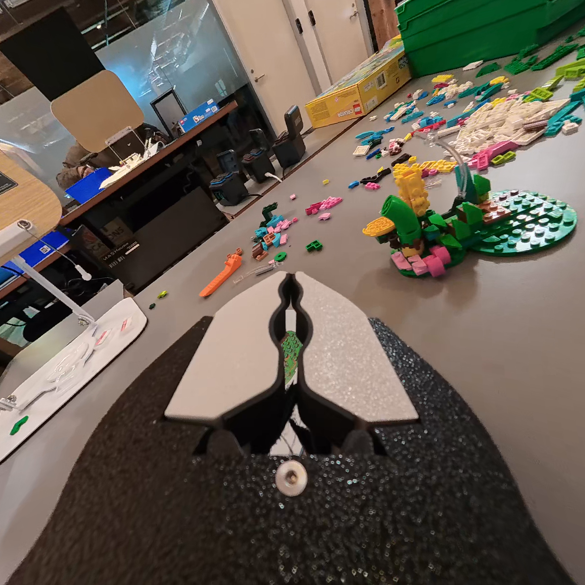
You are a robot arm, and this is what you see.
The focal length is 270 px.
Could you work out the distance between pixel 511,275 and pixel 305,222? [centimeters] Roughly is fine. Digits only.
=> 24
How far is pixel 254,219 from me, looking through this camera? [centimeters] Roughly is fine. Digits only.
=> 46
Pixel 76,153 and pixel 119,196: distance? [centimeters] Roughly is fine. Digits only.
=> 69
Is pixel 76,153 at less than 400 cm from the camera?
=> yes
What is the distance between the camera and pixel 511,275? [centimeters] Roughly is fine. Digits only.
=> 17
